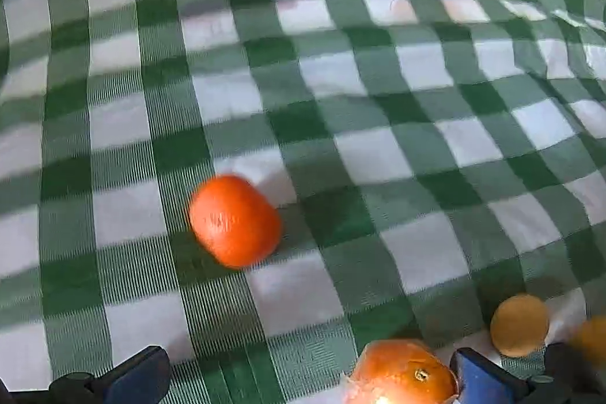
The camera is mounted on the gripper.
> Is the strip of image to the left of the small golden-brown fruit located at (521,319) wider than the strip to its right?
yes
> After rotating the image 360 degrees, does the orange fruit located at (233,220) appear to the left of the small golden-brown fruit located at (521,319)?
yes
> Treating the image as a 2D array with row 0 at the bottom, is the orange fruit located at (233,220) in a higher-numbered row than the small golden-brown fruit located at (521,319)?
yes
